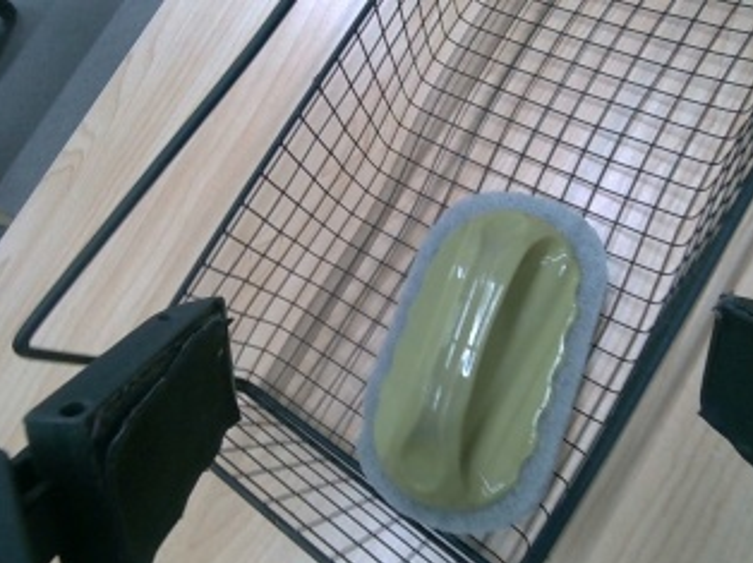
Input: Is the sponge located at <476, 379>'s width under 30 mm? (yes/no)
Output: No
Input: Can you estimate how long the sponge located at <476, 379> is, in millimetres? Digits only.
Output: 134
